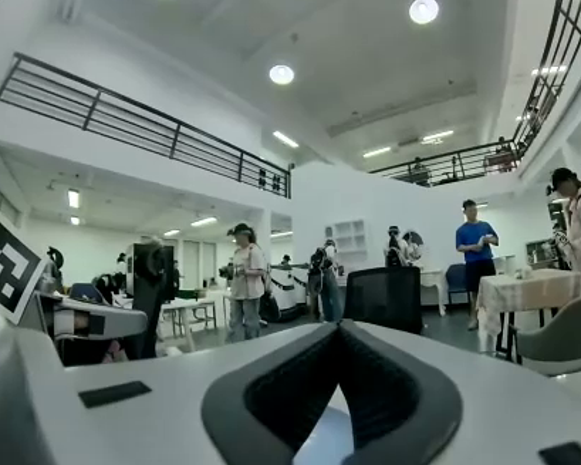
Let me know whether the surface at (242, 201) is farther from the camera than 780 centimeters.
no

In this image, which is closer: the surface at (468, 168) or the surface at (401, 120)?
the surface at (468, 168)

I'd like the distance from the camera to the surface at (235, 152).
roughly 481 centimeters

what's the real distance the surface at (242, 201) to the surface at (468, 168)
roughly 579 centimeters

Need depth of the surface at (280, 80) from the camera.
roughly 416 centimeters

